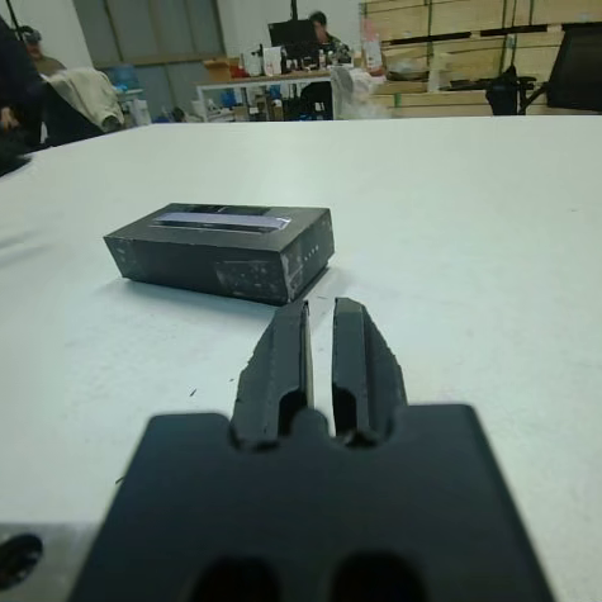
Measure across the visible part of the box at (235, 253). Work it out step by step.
Physical size: about 12.2 cm
Opposite edges: (109, 249), (329, 257)
Size in the image = sqrt((329 - 109)^2 + (257 - 249)^2) = 220 px
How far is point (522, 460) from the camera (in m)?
0.103
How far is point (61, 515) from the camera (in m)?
0.101
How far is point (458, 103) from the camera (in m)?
2.509
